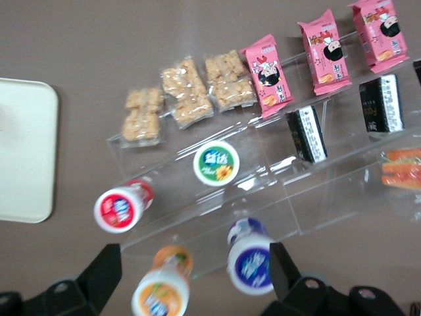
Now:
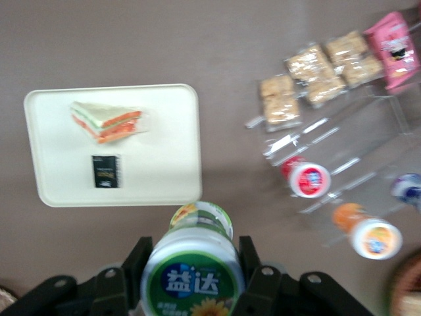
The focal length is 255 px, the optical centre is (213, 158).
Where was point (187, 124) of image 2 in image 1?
[44, 129]
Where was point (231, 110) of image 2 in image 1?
[97, 120]
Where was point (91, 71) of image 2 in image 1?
out of view
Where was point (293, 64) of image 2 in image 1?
[163, 76]
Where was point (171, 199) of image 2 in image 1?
[16, 213]
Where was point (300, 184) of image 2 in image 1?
[105, 214]
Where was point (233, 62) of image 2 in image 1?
[103, 67]
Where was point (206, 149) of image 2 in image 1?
[64, 160]
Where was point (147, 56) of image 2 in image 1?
[8, 45]
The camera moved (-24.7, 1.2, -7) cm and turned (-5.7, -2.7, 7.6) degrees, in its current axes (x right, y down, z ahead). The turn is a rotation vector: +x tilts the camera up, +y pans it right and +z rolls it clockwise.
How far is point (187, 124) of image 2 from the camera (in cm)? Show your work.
In image 1: (44, 129)
Lens distortion: small
Corrected for the turn = (44, 129) rotated by (5.7, 2.7, -7.6) degrees = (55, 126)
Shift in x = 55 - 187 = -132 px
Pixels from centre = 55 - 213 = -158 px
Depth = (focal length * move right - pixels from centre * move ahead) / shift = (255 * (-24.7) - (-158) * (-7)) / (-132) = (-6298.5 - 1106) / (-132) = -7404.5 / (-132) = 56.1 cm
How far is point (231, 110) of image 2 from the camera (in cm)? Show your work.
In image 1: (97, 120)
Lens distortion: small
Corrected for the turn = (97, 120) rotated by (5.7, 2.7, -7.6) degrees = (104, 110)
Shift in x = 104 - 231 = -127 px
Pixels from centre = 104 - 213 = -109 px
Depth = (focal length * move right - pixels from centre * move ahead) / shift = (255 * (-24.7) - (-109) * (-7)) / (-127) = (-6298.5 - 763) / (-127) = -7061.5 / (-127) = 55.6 cm
